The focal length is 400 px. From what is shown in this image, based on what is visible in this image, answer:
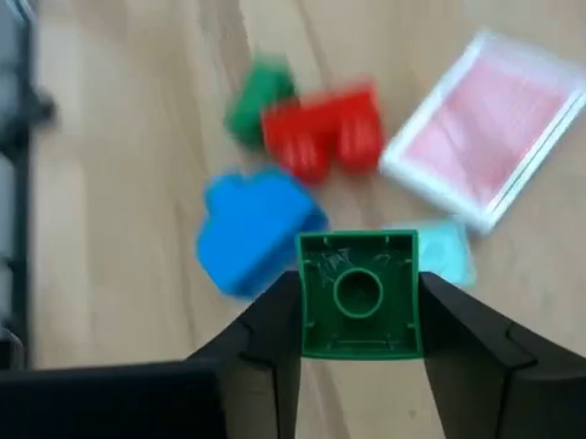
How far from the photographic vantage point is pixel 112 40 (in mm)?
323

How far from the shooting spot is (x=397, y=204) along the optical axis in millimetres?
209

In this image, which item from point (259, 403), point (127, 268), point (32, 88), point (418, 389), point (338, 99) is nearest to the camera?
point (259, 403)

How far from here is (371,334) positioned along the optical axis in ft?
0.32

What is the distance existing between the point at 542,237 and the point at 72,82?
345mm

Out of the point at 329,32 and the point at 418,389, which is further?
the point at 329,32

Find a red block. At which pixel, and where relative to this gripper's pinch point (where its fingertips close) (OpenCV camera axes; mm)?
[324, 128], offset (-3, -67, 98)

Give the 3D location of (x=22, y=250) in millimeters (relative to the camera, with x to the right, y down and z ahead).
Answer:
(-184, 21, 284)

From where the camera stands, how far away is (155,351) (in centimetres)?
22.8

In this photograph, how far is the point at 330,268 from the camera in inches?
4.08

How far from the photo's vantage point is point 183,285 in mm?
235

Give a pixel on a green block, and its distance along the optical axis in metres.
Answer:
[358,293], 0.101 metres

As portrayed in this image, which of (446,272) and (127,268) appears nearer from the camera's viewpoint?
(446,272)

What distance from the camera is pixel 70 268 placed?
0.872 feet

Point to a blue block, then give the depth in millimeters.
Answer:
[253, 229], 196 millimeters

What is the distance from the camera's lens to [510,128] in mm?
184

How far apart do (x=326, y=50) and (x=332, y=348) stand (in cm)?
21.2

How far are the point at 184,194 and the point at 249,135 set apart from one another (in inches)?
2.34

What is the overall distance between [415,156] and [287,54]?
4.88 inches

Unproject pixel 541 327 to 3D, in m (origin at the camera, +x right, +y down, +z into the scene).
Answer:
(0.114, 0.049, 0.170)
